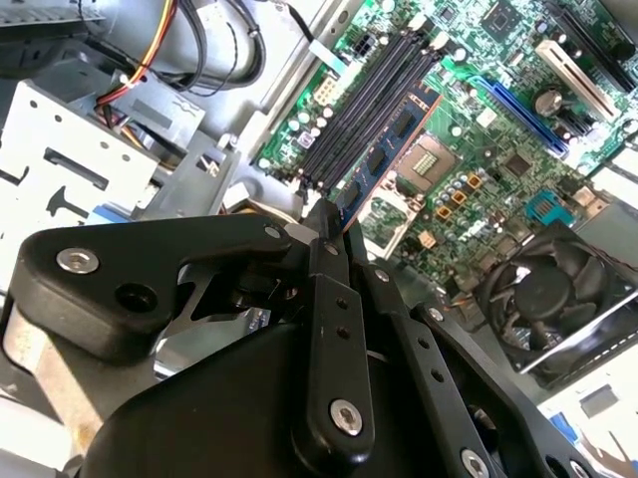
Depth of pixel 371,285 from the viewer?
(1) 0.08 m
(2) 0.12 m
2
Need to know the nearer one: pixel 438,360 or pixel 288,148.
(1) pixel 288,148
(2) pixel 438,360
2
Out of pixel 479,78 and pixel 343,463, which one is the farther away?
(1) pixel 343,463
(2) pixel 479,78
2
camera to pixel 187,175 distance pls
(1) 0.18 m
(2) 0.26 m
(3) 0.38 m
2
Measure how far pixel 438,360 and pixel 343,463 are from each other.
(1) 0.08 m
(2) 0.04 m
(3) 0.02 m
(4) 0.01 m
2
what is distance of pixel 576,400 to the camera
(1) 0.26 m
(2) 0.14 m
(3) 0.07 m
1
